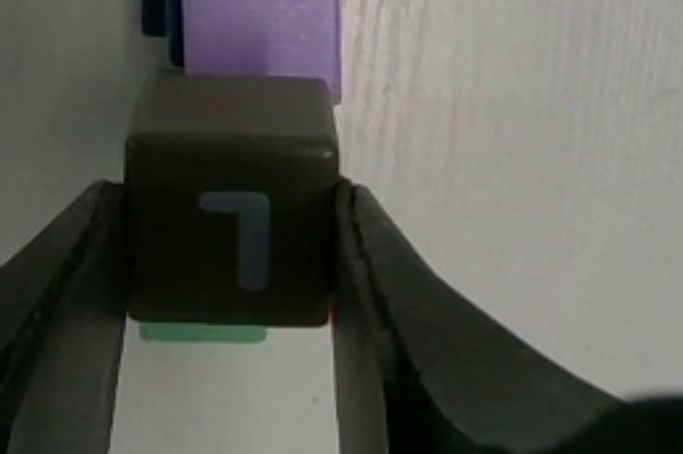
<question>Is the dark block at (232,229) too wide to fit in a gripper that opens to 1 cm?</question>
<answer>yes</answer>
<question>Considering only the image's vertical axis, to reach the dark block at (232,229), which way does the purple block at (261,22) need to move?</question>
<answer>down</answer>
